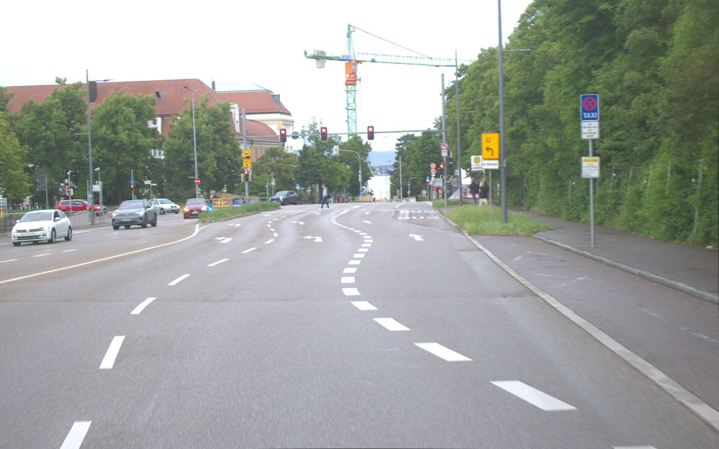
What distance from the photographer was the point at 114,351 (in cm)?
1304

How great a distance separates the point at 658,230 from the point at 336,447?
30.0 meters

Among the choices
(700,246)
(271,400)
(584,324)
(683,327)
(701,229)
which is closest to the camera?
(271,400)

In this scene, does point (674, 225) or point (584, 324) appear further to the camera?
point (674, 225)

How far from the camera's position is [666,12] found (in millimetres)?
42763

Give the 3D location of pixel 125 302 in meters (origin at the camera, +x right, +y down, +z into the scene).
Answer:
(-3.43, 1.22, 19.01)

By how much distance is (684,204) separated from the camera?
3239 centimetres

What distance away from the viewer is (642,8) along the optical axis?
139ft

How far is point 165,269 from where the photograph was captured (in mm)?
27100

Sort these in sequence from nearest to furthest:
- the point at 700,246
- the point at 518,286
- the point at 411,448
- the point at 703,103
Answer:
the point at 411,448, the point at 518,286, the point at 703,103, the point at 700,246

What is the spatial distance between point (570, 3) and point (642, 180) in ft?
30.5

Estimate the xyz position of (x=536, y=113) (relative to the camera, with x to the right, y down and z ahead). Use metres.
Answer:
(10.32, -6.08, 73.79)

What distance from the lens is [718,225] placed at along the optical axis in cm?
2946

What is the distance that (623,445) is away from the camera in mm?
7961

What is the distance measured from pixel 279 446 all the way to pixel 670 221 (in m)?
26.8

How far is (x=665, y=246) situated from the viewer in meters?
29.3

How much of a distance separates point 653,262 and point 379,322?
9997mm

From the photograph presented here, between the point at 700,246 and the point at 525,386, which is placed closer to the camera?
the point at 525,386

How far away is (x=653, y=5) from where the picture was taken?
42.0 metres

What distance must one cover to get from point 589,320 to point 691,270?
692 centimetres

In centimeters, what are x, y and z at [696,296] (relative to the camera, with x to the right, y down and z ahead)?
(476, 107, 1800)

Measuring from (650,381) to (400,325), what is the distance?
5295 millimetres

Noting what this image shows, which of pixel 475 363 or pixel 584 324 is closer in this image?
pixel 475 363
